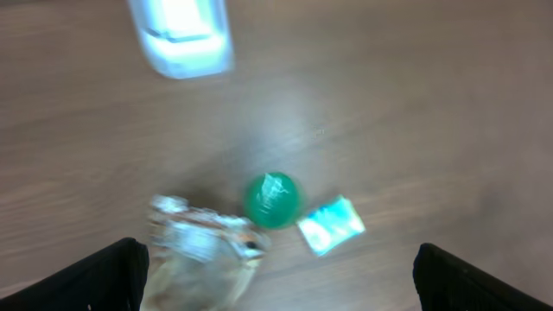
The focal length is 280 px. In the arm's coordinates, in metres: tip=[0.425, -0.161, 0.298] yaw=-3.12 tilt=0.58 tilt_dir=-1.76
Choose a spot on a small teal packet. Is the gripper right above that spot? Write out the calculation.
Small teal packet: at (333, 224)
Spot straight below the gripper: (250, 207)
Error right in the image ≈ 0.114 m
Error up in the image ≈ -0.027 m
Image right, in the arm's axes = (cos(yaw), sin(yaw)) = (cos(-3.12), sin(-3.12)) = (-1.000, -0.022)
Image up, in the arm's axes = (-sin(yaw), cos(yaw)) = (0.022, -1.000)
Move = error right × image right + error up × image up = 0.114 × (-1.000, -0.022) + (-0.027) × (0.022, -1.000) = (-0.115, 0.024) m
Target = tip + move = (0.425, -0.161) + (-0.115, 0.024) = (0.310, -0.137) m
Distance to move = √((-0.115)² + 0.024²) = 0.117 m
Lined up (within 0.02 m)? 0.117 ≥ 0.02, so no
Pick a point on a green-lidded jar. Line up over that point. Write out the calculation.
Green-lidded jar: at (273, 199)
Spot straight below the gripper: (250, 207)
Error right in the image ≈ 0.026 m
Error up in the image ≈ 0.008 m
Image right, in the arm's axes = (cos(yaw), sin(yaw)) = (cos(-3.12), sin(-3.12)) = (-1.000, -0.022)
Image up, in the arm's axes = (-sin(yaw), cos(yaw)) = (0.022, -1.000)
Move = error right × image right + error up × image up = 0.026 × (-1.000, -0.022) + 0.008 × (0.022, -1.000) = (-0.026, -0.009) m
Target = tip + move = (0.425, -0.161) + (-0.026, -0.009) = (0.399, -0.170) m
Distance to move = √((-0.026)² + (-0.009)²) = 0.028 m
Lined up before moving (within 0.02 m)? 0.028 ≥ 0.02, so no
